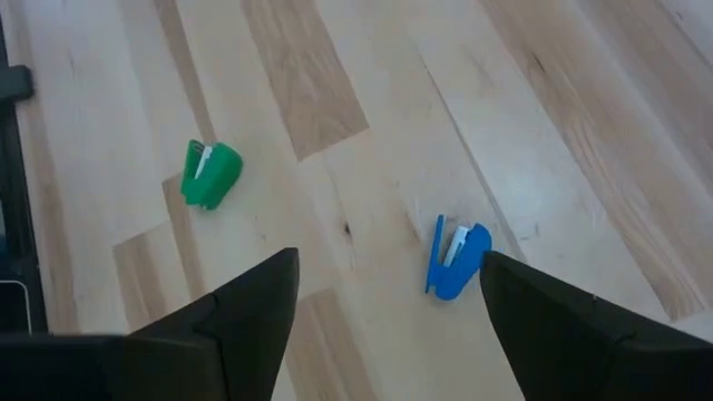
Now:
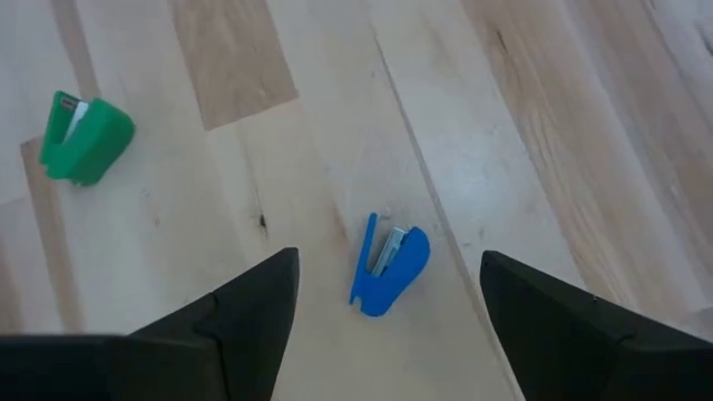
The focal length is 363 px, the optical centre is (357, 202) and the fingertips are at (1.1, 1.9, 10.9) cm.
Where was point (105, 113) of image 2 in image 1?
[225, 153]
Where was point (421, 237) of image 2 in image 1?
[483, 233]
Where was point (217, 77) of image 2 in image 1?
[304, 118]
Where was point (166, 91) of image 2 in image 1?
[265, 133]
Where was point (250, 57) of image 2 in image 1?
[328, 100]
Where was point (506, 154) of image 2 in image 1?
[553, 159]
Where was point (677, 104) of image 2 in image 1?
out of view
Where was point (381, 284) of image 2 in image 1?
[451, 273]
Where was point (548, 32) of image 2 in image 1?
[581, 52]
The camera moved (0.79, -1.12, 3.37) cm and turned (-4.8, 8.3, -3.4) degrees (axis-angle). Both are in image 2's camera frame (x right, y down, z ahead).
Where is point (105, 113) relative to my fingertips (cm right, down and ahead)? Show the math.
Same point in image 1: (225, 153)
Lens distortion: small
Without the rotation = (225, 153) rotated by (4.8, -8.3, 3.4) degrees = (163, 107)
Parallax in x = 163 - 105 = 58 px
Pixels from centre = 163 - 357 = -194 px
Depth = (focal length · move right - pixels from centre · move ahead) / parallax = (363 · 0.79 - (-194) · 3.37) / 58 = (286.77 - (-653.78)) / 58 = 940.55 / 58 = 16.2 cm
Right of the camera ≈ -11.4 cm
Down from the camera ≈ -4.0 cm
Offset = (right, down, depth) - fingertips = (-11.4, -4.0, 16.2) - (1.1, 1.9, 10.9) = (-12.5, -5.9, 5.3) cm
Between the fingers? no
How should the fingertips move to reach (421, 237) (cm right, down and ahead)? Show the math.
Same point in image 1: (483, 233)
Lens distortion: small
Without the rotation = (483, 233) rotated by (4.8, -8.3, 3.4) degrees = (425, 207)
Parallax in y = 207 - 237 = -30 px
Pixels from centre = 207 - 202 = 5 px
Depth = (focal length · move down - pixels from centre · move ahead) / parallax = (363 · (-1.12) - 5 · 3.37) / (-30) = (-406.56 - 16.85) / (-30) = -423.41 / (-30) = 14.1 cm
Right of the camera = (x - centre x) · depth / focal length = (421 - 357) · 14.1 / 363 = 2.5 cm
Down from the camera = (y - centre y) · depth / focal length = (237 - 202) · 14.1 / 363 = 1.4 cm
Offset = (right, down, depth) - fingertips = (2.5, 1.4, 14.1) - (1.1, 1.9, 10.9) = (1.4, -0.5, 3.2) cm
Between the fingers? no
